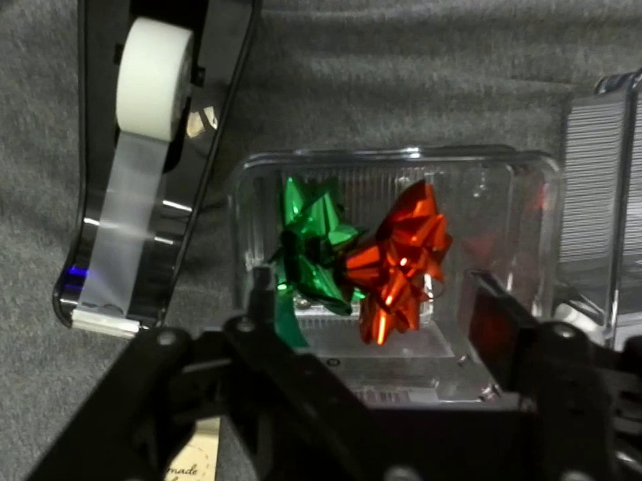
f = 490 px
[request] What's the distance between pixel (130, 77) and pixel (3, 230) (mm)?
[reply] 124 millimeters
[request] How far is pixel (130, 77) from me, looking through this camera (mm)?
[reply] 170 millimeters
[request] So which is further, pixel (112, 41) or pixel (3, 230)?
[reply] pixel (3, 230)
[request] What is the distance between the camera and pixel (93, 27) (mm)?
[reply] 170 millimeters
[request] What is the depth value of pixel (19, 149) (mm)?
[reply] 226 millimeters
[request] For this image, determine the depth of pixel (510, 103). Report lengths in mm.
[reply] 249 millimeters
